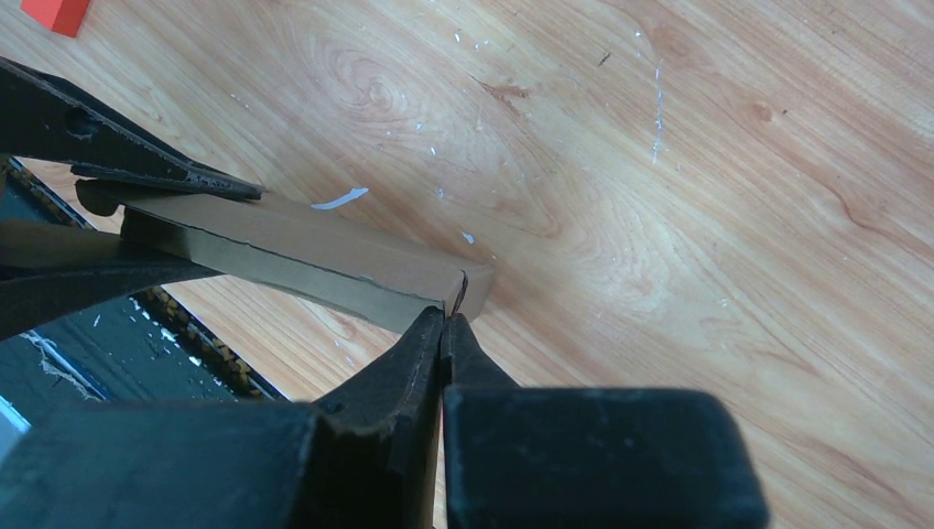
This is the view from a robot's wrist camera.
(1) With x growing to the right, is centre_x minus the small orange-red block at column 66, row 22's x greater than zero?
Solution: yes
(2) Facing the same way as the lens, would the box at column 270, row 241 be off to your right or left?
Solution: left
(3) Were the box at column 270, row 241 exchanged with an item placed at the very middle of the picture, in which direction, right or left, would the item be carried?
Solution: left
